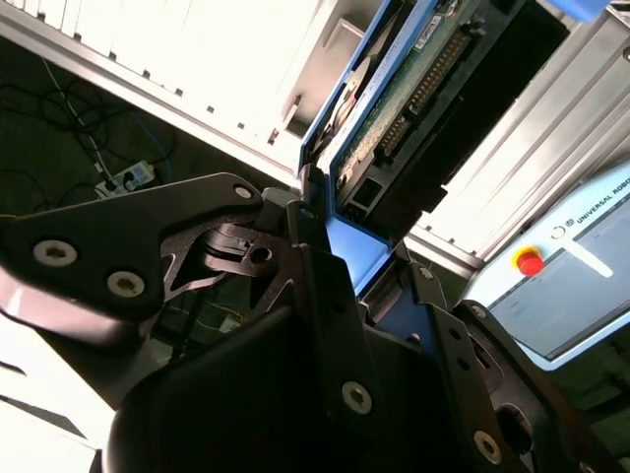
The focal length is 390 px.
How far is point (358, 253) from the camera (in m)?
0.14
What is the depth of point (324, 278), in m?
0.09
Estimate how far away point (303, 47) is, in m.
0.42
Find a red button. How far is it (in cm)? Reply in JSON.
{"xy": [530, 263], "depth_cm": 48.8}
